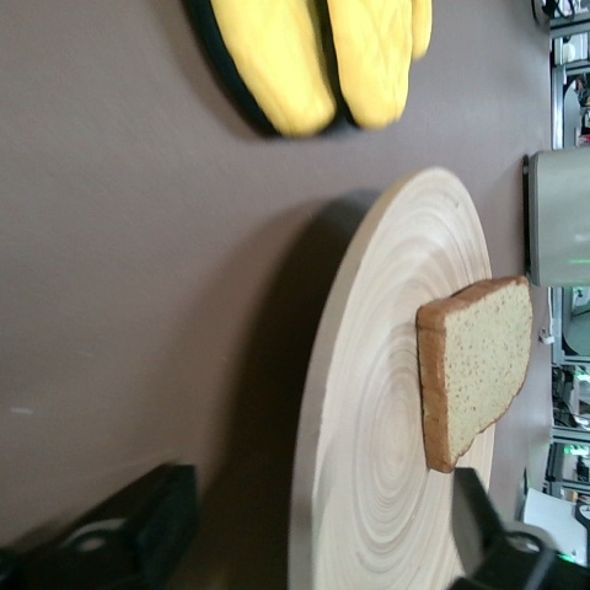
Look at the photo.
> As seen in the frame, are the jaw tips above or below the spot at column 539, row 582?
above
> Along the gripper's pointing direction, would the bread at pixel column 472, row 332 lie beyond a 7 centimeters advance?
yes
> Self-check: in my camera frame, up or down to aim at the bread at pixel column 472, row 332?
up
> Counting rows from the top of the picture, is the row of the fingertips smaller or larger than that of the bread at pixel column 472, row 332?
larger
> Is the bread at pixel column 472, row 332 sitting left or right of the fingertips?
right
